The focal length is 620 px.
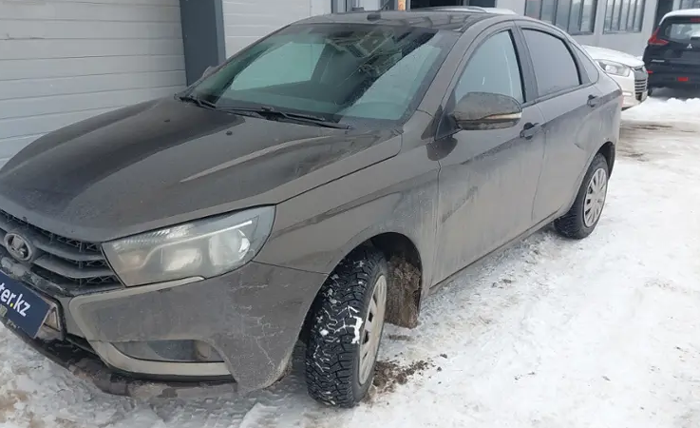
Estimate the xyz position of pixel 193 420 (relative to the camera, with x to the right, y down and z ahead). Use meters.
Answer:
(-0.67, 0.88, 2.63)

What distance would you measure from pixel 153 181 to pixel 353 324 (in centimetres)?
95

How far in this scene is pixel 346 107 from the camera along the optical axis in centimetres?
299

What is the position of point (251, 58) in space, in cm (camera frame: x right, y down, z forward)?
(-59, -93, 373)

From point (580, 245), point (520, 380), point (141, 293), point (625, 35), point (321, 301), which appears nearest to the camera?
point (141, 293)

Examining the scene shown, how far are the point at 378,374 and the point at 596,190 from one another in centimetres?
275

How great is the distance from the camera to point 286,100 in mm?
3162

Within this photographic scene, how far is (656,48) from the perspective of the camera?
41.2 feet

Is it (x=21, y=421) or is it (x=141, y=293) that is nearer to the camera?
(x=141, y=293)

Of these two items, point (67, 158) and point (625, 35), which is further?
point (625, 35)

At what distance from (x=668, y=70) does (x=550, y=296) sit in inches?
412

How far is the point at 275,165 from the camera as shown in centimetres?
240

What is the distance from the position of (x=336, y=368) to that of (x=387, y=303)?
0.56 metres

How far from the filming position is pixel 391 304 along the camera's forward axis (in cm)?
302

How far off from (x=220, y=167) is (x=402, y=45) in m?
1.40

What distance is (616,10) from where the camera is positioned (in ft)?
61.6

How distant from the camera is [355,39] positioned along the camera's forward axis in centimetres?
346

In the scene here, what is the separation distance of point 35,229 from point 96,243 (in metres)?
0.37

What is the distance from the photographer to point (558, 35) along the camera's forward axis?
14.3 ft

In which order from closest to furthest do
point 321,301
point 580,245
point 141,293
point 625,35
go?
point 141,293, point 321,301, point 580,245, point 625,35

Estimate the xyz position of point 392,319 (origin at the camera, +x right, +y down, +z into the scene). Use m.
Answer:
(0.21, 0.52, 3.07)

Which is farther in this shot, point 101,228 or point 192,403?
point 192,403

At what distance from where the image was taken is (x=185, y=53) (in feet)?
21.6
